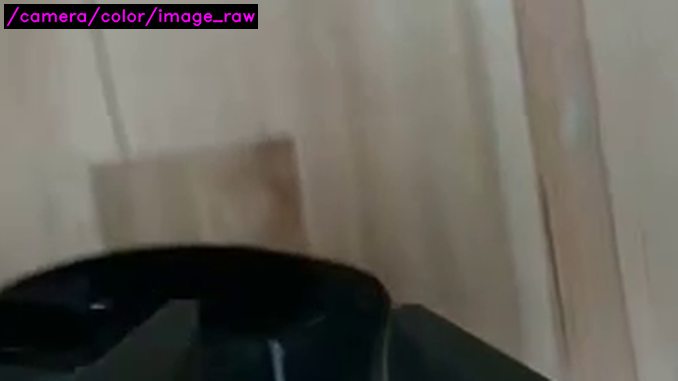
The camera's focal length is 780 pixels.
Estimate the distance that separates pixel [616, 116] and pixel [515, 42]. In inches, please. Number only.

0.9

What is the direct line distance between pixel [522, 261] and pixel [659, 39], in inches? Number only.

1.8

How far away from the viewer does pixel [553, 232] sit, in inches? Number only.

6.1

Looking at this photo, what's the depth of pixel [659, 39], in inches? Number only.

5.9

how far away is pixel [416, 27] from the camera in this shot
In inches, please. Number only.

6.0

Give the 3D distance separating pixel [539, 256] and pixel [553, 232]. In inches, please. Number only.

0.2

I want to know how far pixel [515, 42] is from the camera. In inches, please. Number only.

6.0

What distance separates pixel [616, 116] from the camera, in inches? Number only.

6.0

